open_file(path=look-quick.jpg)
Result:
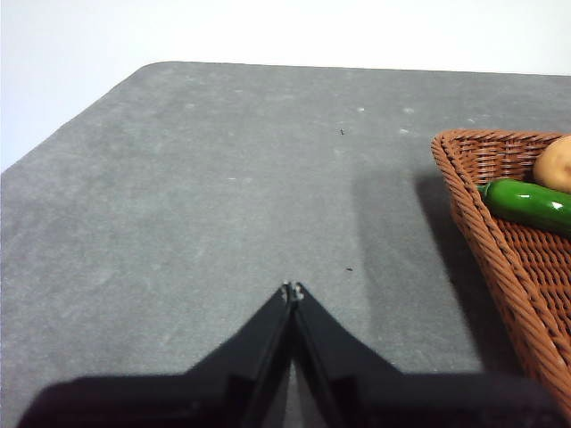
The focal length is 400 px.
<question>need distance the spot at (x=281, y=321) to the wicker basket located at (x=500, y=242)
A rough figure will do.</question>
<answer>0.17 meters</answer>
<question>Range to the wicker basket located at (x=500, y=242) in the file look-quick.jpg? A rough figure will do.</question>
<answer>0.23 meters</answer>
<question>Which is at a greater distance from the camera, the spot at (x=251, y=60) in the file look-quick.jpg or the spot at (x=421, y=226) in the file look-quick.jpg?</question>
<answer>the spot at (x=251, y=60) in the file look-quick.jpg</answer>
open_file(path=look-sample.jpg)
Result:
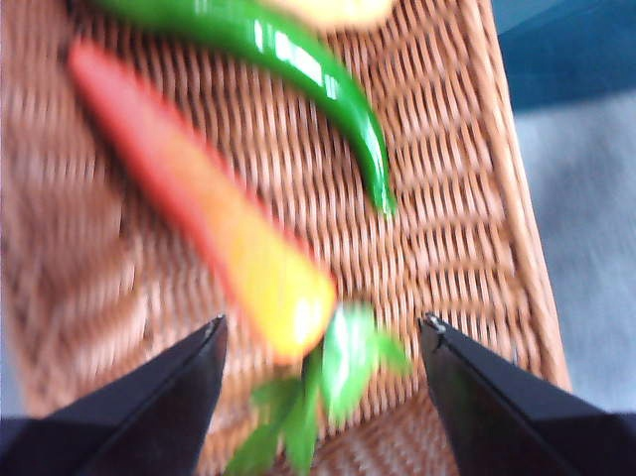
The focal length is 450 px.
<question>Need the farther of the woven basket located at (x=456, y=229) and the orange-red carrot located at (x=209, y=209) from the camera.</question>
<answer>the woven basket</answer>
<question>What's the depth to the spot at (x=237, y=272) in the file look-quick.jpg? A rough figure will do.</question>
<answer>0.30 meters</answer>
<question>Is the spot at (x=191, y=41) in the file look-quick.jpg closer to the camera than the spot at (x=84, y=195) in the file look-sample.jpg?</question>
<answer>no</answer>
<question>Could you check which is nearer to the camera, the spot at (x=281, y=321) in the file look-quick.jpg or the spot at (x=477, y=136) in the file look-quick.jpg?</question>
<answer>the spot at (x=281, y=321) in the file look-quick.jpg</answer>
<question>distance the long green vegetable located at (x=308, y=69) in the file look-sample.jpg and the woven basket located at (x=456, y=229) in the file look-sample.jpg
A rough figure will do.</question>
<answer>0.10 meters</answer>
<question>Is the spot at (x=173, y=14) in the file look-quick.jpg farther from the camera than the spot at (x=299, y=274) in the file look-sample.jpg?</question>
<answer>yes</answer>
